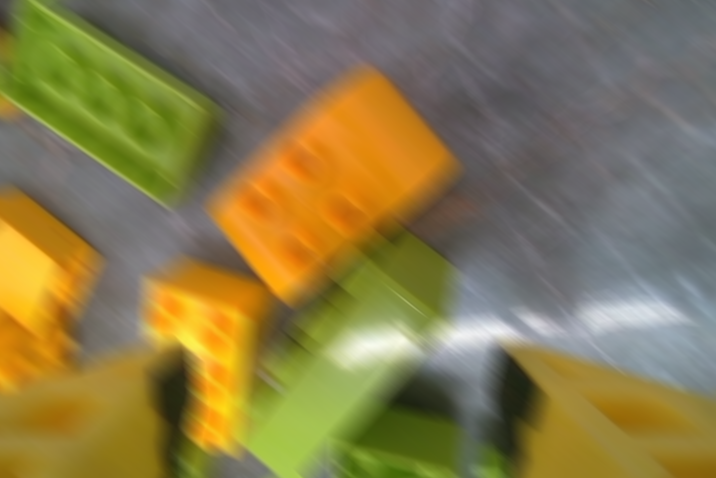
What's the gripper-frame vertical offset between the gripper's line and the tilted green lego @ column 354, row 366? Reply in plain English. 9 mm down in the tool frame.
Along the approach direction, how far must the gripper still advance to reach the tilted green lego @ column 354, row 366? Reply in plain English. The tilted green lego @ column 354, row 366: 7 mm.
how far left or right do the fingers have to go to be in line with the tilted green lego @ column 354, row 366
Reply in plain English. Maybe 3 mm to the right.
